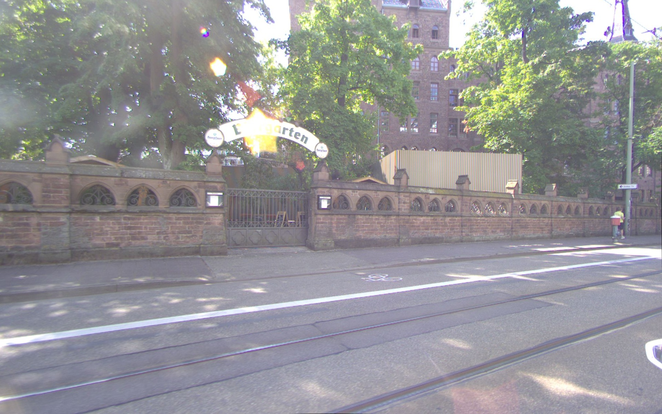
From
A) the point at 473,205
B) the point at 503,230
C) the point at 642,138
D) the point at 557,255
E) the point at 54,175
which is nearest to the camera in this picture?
the point at 54,175

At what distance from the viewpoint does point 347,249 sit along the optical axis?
11.3 metres

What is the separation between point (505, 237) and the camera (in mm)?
16352

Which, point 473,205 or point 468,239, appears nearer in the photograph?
point 468,239

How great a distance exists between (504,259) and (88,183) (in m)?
11.8

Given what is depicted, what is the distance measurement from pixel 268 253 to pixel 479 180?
1400cm

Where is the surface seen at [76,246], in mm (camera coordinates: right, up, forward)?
(-6124, -857, 8091)

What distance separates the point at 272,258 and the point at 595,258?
10.1 metres

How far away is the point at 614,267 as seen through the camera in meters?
9.12

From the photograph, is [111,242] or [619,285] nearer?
[619,285]

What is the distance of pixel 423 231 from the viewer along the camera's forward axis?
1384cm

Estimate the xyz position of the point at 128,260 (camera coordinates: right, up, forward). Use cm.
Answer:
(-495, -118, 821)

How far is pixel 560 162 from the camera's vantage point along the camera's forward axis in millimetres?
35104

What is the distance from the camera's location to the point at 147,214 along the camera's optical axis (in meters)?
8.85

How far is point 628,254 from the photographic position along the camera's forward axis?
12.3 meters

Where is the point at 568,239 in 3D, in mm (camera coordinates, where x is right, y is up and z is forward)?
(11764, -1431, 17023)

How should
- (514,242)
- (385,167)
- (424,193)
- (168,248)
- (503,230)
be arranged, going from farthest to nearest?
(385,167), (503,230), (514,242), (424,193), (168,248)

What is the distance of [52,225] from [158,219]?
2.17m

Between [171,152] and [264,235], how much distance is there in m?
4.22

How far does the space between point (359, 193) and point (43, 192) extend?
8828 mm

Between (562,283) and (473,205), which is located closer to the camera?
(562,283)

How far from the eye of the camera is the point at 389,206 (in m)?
13.1

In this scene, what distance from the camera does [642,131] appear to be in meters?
26.9
